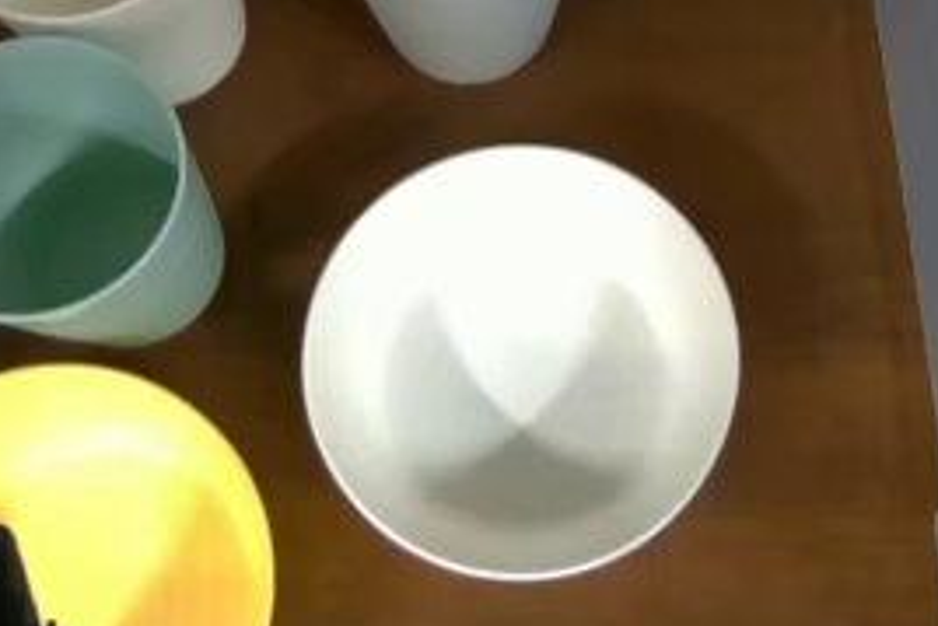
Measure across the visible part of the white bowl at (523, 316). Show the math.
Actual span ≈ 12.1 cm
Opposite edges: (306, 363), (736, 363)
Span in the image = 736 − 306 = 430 px
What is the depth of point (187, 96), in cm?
37.6
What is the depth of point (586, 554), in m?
0.312
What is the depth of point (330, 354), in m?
0.324
